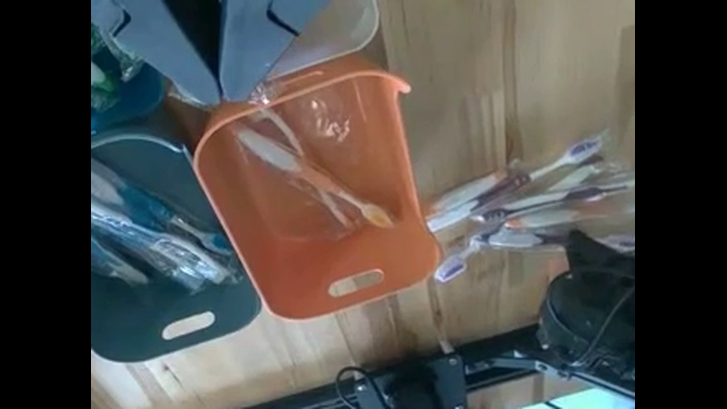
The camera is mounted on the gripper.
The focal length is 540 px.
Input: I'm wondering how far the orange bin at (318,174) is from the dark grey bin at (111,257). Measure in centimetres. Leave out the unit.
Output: 18
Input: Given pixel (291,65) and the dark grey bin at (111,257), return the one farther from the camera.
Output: dark grey bin at (111,257)
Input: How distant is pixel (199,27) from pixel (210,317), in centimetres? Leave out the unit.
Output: 44
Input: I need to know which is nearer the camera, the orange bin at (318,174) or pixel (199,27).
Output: pixel (199,27)
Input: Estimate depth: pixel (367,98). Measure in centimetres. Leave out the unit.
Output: 41
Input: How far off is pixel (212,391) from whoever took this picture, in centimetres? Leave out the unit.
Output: 61
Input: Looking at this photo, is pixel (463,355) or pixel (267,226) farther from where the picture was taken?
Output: pixel (463,355)
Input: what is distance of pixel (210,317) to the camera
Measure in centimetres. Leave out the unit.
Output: 48
